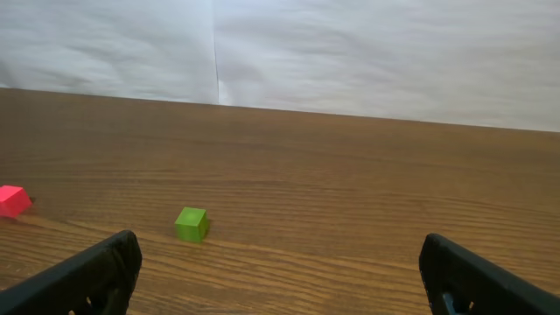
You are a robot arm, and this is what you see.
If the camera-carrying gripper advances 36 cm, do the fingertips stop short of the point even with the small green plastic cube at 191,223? No
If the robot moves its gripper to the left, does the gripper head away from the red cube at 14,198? No
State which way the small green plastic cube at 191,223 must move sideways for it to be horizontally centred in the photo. Right
